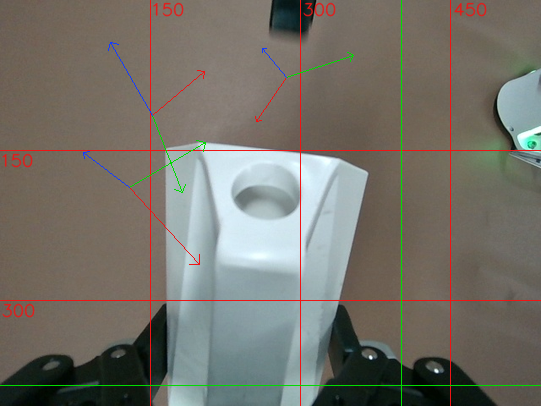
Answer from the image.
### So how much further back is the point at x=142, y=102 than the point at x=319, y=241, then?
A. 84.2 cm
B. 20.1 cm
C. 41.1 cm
C

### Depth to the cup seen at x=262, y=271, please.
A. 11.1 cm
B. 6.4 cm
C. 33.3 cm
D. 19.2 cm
A

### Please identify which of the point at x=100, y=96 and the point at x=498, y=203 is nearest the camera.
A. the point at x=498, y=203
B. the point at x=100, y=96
B

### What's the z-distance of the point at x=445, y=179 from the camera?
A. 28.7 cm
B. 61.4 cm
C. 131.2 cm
B

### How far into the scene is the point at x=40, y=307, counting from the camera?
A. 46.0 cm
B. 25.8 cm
A

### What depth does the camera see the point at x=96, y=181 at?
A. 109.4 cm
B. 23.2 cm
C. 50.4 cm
C

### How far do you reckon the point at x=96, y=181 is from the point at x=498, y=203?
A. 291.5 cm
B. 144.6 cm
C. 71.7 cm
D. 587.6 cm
C

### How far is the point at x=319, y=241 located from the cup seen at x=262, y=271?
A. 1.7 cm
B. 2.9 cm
B

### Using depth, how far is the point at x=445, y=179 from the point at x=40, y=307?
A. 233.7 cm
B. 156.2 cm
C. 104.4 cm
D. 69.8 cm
D

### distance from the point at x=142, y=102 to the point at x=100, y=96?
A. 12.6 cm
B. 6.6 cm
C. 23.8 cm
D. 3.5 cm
B

